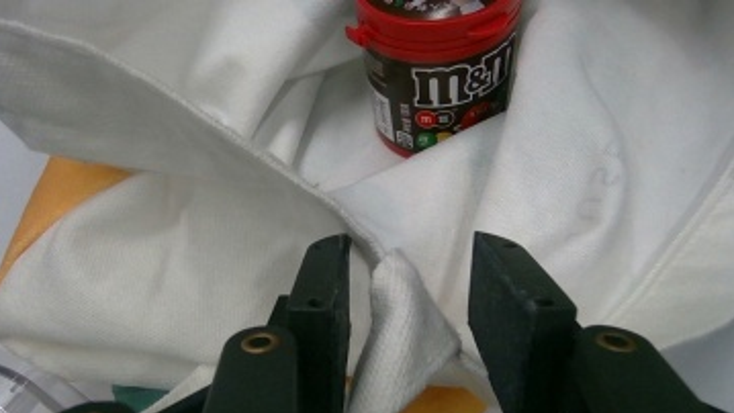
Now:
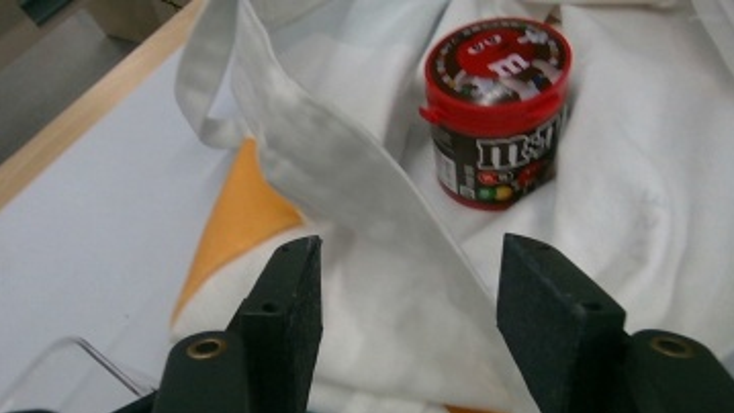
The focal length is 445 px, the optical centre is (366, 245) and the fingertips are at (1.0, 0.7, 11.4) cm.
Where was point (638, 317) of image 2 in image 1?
[582, 291]
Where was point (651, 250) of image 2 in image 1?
[603, 210]
